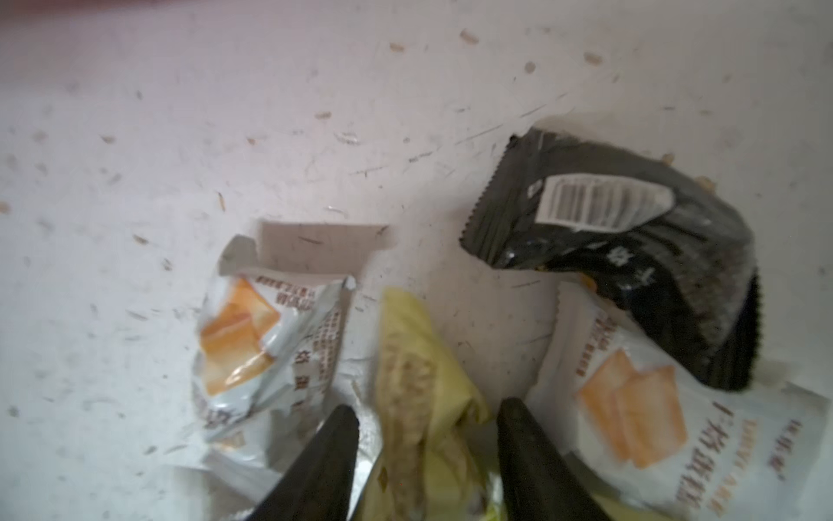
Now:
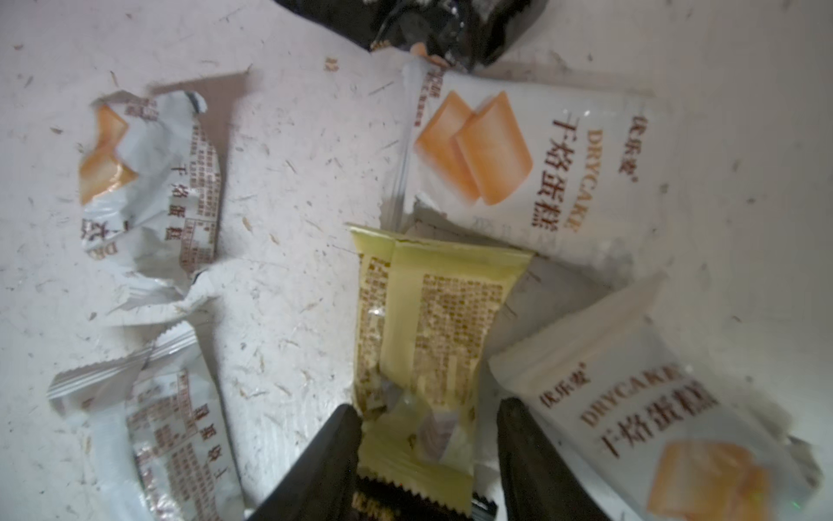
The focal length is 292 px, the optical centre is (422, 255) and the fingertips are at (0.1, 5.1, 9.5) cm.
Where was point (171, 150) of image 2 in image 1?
[308, 325]
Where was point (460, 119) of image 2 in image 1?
[623, 376]
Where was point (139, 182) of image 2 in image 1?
[274, 365]
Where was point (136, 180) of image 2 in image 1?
[273, 364]
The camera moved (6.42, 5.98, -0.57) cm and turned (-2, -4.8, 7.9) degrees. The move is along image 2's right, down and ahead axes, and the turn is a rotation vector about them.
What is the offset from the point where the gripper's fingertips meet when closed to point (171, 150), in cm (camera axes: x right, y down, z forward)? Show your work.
Match in image 1: (308, 325)
Lens distortion: small
Without the rotation = (308, 325) rotated by (2, 4.8, -7.9) degrees = (346, 325)
Disparity in x = 346 - 171 = 175 px
Pixels from centre = 346 - 422 = -76 px
Depth = (focal length * move right - pixels from centre * move ahead) / disparity = (292 * 6.42 - (-76) * (-0.57)) / 175 = (1874.64 - 43.32) / 175 = 1831.32 / 175 = 10.5 cm
Right of the camera ~ -9.1 cm
Down from the camera ~ -3.5 cm
Offset = (right, down, depth) - fingertips = (-9.1, -3.5, 10.5) - (0.1, 5.1, 9.5) = (-9.2, -8.6, 1.0) cm
Would the fingertips close on that exact spot? no
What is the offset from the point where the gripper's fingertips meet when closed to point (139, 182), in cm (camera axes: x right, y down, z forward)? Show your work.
Match in image 1: (274, 365)
Lens distortion: small
Without the rotation = (274, 365) rotated by (2, 4.8, -7.9) degrees = (320, 367)
Disparity in y = 367 - 182 = 185 px
Pixels from centre = 367 - 255 = 112 px
Depth = (focal length * move down - pixels from centre * move ahead) / disparity = (292 * 5.98 - 112 * (-0.57)) / 185 = (1746.16 - (-63.84)) / 185 = 1810 / 185 = 9.8 cm
Right of the camera = (x - centre x) * depth / focal length = (139 - 422) * 9.8 / 292 = -9.5 cm
Down from the camera = (y - centre y) * depth / focal length = (182 - 255) * 9.8 / 292 = -2.5 cm
Offset = (right, down, depth) - fingertips = (-9.5, -2.5, 9.8) - (0.1, 5.1, 9.5) = (-9.6, -7.6, 0.3) cm
Would the fingertips close on that exact spot? no
